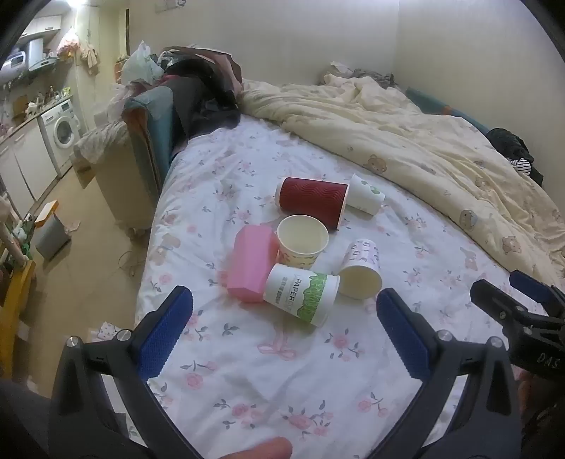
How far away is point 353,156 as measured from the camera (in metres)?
0.571

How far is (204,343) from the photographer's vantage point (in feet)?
0.747

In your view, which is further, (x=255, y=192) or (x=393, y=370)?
(x=255, y=192)

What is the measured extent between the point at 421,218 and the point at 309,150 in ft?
1.234

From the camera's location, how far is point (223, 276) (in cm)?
31.1

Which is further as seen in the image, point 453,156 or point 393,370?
point 453,156

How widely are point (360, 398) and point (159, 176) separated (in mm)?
595

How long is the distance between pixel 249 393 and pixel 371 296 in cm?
21.1

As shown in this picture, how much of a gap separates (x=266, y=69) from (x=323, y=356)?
1609mm

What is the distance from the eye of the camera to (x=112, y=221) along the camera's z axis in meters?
1.000

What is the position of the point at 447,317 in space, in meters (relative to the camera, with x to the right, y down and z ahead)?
(0.279, 0.154, 0.267)

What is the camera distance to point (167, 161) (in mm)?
485

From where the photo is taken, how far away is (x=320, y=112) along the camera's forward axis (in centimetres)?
67.9

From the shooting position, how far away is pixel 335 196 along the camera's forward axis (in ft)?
1.189

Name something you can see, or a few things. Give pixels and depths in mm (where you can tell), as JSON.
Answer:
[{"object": "grey bin", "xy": [51, 235]}, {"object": "red ribbed cup", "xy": [313, 201], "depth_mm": 377}, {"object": "pink box", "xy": [251, 263], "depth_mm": 273}, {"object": "purple-patterned cup", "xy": [361, 270], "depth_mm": 271}, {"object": "cream patterned cup", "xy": [302, 242], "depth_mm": 288}, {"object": "rumpled cream quilt", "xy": [406, 141], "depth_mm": 598}]

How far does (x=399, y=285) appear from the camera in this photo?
12.43 inches

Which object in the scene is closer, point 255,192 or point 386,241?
point 386,241

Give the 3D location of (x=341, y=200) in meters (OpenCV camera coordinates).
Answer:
(0.098, -0.045, 0.358)
